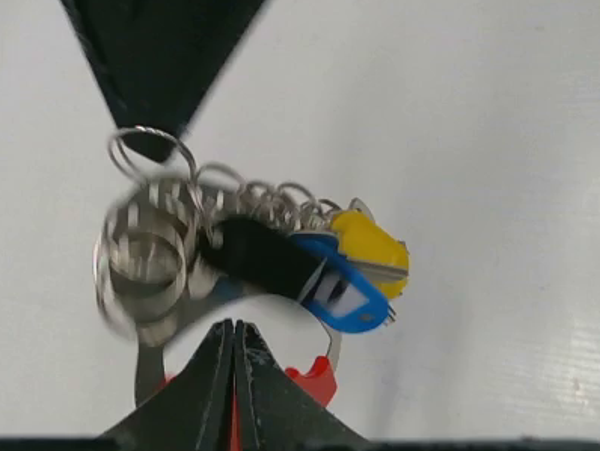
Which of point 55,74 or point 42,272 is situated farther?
point 55,74

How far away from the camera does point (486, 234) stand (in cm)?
33.7

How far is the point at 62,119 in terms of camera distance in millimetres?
526

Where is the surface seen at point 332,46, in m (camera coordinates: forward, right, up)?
(0.421, 0.021, 0.123)

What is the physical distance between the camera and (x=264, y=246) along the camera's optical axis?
0.489 feet

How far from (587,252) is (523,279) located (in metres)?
0.033

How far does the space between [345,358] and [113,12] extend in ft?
0.867

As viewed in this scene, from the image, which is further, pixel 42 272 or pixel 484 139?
pixel 42 272

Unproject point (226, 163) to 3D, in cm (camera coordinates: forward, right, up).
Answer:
(42.9, -5.3, 4.4)

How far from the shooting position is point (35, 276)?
1.583 ft

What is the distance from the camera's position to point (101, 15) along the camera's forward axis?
12.2cm

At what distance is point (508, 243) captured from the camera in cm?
33.1

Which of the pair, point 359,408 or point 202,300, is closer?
point 202,300

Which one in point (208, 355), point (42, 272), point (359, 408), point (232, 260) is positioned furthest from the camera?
point (42, 272)

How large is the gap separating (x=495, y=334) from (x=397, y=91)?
163 mm

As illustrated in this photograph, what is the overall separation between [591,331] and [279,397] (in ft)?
0.838

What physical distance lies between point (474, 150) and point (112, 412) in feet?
0.976

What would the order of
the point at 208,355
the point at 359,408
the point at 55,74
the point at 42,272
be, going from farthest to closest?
the point at 55,74 > the point at 42,272 > the point at 359,408 > the point at 208,355

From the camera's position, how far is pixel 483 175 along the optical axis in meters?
0.347

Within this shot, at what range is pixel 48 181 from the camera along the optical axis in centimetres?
50.9

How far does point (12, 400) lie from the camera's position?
45.2cm

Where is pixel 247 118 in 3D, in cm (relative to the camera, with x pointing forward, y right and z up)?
(43.3, -3.8, 7.7)

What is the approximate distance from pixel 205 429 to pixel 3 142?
1.841 ft
